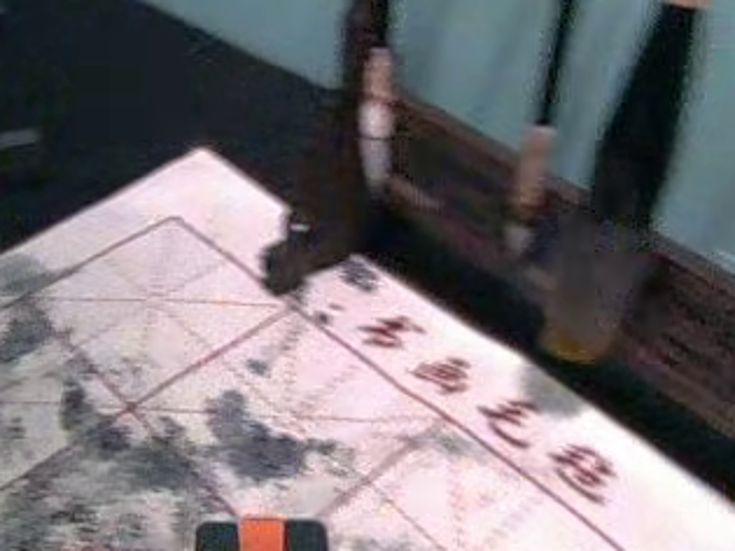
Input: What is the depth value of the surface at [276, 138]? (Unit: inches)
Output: roughly 22.2 in
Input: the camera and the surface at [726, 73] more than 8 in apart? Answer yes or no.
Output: yes
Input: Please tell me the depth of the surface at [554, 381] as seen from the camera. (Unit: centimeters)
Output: roughly 42.3 cm
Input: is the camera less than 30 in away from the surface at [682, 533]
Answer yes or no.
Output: yes
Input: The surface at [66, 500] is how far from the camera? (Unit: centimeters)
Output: roughly 36.5 cm
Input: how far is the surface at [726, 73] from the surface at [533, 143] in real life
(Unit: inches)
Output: roughly 5.4 in
